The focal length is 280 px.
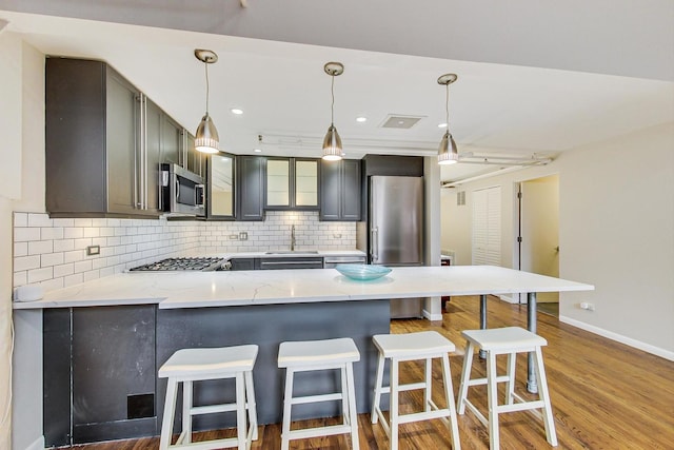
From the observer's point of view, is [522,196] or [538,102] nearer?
[538,102]

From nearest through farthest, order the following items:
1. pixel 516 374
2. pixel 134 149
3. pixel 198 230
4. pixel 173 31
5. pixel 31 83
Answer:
pixel 173 31, pixel 31 83, pixel 134 149, pixel 516 374, pixel 198 230

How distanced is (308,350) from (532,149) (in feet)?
12.5

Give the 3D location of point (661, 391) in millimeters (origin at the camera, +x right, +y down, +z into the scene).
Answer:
(2571, 1317, 2227)

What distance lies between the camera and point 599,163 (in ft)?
11.0

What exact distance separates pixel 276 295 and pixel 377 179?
2679 millimetres

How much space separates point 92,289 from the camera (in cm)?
180

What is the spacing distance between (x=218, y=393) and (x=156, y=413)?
0.37 meters

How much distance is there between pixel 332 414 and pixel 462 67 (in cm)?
233

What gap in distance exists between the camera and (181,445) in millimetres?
1419

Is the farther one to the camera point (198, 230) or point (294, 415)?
point (198, 230)

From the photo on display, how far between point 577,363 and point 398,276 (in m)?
2.07

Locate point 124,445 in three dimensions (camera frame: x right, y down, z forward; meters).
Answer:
(-1.27, 1.32, 1.68)

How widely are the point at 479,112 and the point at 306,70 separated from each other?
5.21ft

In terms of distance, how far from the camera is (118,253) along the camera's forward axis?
7.80 feet

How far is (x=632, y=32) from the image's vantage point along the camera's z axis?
162 cm

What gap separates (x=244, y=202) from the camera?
402cm

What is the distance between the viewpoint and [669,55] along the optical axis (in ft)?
5.45

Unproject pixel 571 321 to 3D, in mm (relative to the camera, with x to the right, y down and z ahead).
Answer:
(3062, 1266, 3676)

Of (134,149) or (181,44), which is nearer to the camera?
(181,44)

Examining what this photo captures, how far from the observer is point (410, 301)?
12.9 ft

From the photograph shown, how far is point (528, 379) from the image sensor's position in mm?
2217

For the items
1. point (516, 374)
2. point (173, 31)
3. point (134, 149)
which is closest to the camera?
point (173, 31)
